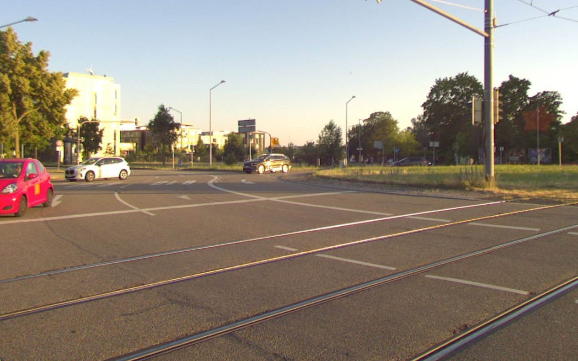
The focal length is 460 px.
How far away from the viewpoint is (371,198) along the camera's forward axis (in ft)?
47.8

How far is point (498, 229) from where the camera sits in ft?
28.5

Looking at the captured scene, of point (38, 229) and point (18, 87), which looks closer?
point (38, 229)

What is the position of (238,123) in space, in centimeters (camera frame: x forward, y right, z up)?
(4408, -493, 540)

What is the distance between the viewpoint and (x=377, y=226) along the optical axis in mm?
9166

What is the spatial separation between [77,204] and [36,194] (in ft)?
5.27

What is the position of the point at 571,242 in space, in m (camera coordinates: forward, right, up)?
(7.51, 4.52, -0.95)

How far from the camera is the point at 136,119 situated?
50.7 meters

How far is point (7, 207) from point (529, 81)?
85.2 meters

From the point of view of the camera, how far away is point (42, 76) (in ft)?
107

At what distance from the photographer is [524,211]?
10918 mm

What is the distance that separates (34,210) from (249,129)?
1246 inches

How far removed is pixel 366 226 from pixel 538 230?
311 centimetres

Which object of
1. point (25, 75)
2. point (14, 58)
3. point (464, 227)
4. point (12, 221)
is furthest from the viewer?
point (25, 75)

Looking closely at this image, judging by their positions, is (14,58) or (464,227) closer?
(464,227)

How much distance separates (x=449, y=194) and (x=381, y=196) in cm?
211

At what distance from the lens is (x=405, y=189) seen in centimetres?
1704

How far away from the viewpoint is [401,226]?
9.14 meters

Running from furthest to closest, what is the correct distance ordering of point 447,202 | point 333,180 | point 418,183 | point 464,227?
point 333,180 → point 418,183 → point 447,202 → point 464,227

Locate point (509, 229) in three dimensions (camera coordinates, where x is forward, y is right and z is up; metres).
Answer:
(8.69, 4.09, -0.87)

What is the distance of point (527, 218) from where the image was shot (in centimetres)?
1009

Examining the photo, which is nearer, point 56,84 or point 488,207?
point 488,207

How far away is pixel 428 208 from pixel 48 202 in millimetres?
11145
